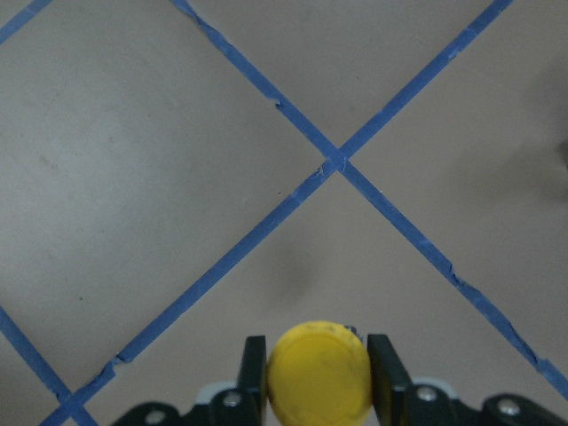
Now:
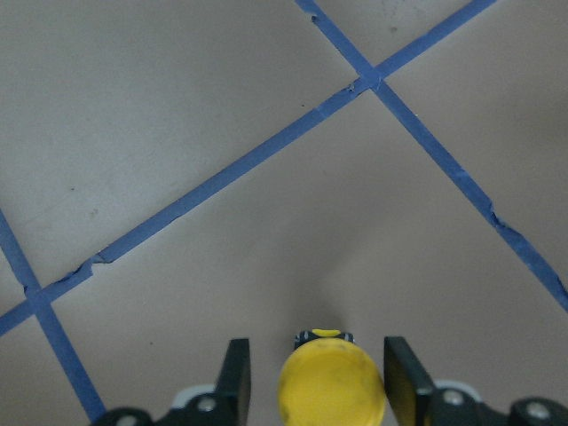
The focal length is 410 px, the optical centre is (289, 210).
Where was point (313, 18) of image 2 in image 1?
[277, 104]
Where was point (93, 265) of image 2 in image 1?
[115, 366]
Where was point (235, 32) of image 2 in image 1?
[206, 126]
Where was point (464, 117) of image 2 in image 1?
[422, 189]
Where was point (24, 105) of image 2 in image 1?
[16, 221]
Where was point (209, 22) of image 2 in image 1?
[179, 118]
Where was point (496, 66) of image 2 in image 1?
[445, 136]
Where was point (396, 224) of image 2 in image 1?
[374, 295]
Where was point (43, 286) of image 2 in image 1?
[73, 391]
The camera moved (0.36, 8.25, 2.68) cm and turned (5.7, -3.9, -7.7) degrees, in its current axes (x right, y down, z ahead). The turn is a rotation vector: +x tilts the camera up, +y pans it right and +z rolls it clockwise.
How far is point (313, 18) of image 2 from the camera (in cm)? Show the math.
Match in image 1: (277, 104)
Lens distortion: small
Without the rotation = (277, 104) rotated by (-5.7, 3.9, 7.7) degrees = (316, 148)
Parallax in y = 148 - 18 = 130 px
Pixels from centre = 148 - 210 = -62 px
Depth = (focal length * move down - pixels from centre * move ahead) / parallax = (410 * 8.25 - (-62) * 2.68) / 130 = (3382.5 - (-166.16)) / 130 = 3548.66 / 130 = 27.3 cm
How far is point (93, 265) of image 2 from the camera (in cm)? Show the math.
Match in image 1: (115, 366)
Lens distortion: small
Without the rotation = (115, 366) rotated by (-5.7, 3.9, 7.7) degrees = (119, 386)
Parallax in y = 386 - 265 = 121 px
Pixels from centre = 386 - 210 = 176 px
Depth = (focal length * move down - pixels from centre * move ahead) / parallax = (410 * 8.25 - 176 * 2.68) / 121 = (3382.5 - 471.68) / 121 = 2910.82 / 121 = 24.1 cm
